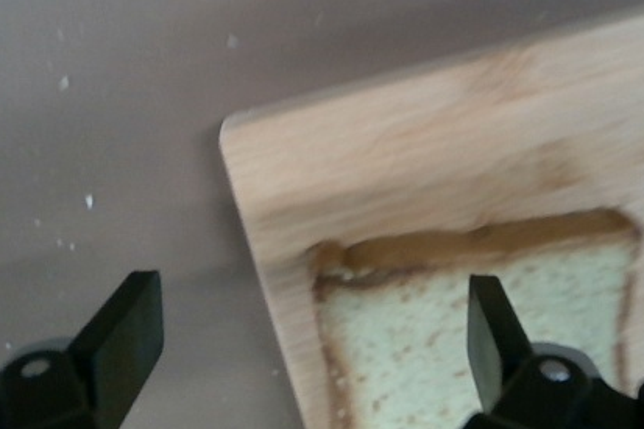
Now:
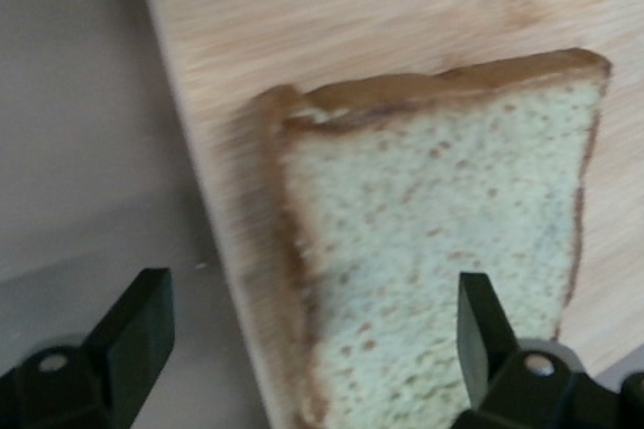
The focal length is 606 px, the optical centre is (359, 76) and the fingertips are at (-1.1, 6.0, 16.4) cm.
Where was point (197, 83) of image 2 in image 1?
[261, 238]
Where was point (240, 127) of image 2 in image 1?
[295, 271]
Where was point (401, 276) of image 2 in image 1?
[431, 409]
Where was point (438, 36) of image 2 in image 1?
[472, 198]
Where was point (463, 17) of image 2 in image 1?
[496, 182]
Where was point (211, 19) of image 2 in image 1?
[270, 192]
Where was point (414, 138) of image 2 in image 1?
[434, 293]
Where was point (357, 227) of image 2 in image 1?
[386, 364]
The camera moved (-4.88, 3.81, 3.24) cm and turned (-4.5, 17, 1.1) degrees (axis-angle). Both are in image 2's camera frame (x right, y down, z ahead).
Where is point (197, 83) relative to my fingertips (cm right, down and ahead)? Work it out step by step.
Match in image 1: (261, 238)
Lens distortion: small
With the camera's turn undone = (261, 238) rotated by (4.5, -17, -1.1) degrees = (68, 205)
Shift in x = 68 - 197 = -129 px
Pixels from centre = 68 - 359 = -291 px
Depth = (focal length * move right - pixels from centre * move ahead) / shift = (606 * (-4.88) - (-291) * 3.24) / (-129) = (-2957.28 - (-942.84)) / (-129) = -2014.44 / (-129) = 15.6 cm
Right of the camera = (x - centre x) * depth / focal length = (197 - 359) * 15.6 / 606 = -4.2 cm
Down from the camera = (y - centre y) * depth / focal length = (83 - 76) * 15.6 / 606 = 0.2 cm
Offset = (right, down, depth) - fingertips = (-4.2, 0.2, 15.6) - (-1.1, 6.0, 16.4) = (-3.1, -5.8, -0.8) cm
Is that point where the fingertips would close? no
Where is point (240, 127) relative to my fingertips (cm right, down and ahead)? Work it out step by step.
Match in image 1: (295, 271)
Lens distortion: small
With the camera's turn undone = (295, 271) rotated by (4.5, -17, -1.1) degrees = (109, 235)
Shift in x = 109 - 240 = -131 px
Pixels from centre = 109 - 359 = -250 px
Depth = (focal length * move right - pixels from centre * move ahead) / shift = (606 * (-4.88) - (-250) * 3.24) / (-131) = (-2957.28 - (-810)) / (-131) = -2147.28 / (-131) = 16.4 cm
Right of the camera = (x - centre x) * depth / focal length = (240 - 359) * 16.4 / 606 = -3.2 cm
Down from the camera = (y - centre y) * depth / focal length = (127 - 76) * 16.4 / 606 = 1.4 cm
Offset = (right, down, depth) - fingertips = (-3.2, 1.4, 16.4) - (-1.1, 6.0, 16.4) = (-2.1, -4.6, 0.0) cm
Is that point where the fingertips would close? no
